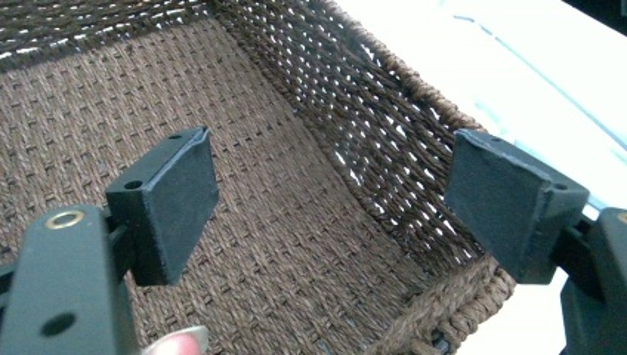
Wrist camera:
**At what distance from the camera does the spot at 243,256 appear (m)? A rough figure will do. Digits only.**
0.22

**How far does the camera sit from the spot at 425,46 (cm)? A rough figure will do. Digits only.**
40

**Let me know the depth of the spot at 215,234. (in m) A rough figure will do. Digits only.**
0.23

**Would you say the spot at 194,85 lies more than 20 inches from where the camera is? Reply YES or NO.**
NO

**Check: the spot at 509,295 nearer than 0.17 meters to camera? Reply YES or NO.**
YES

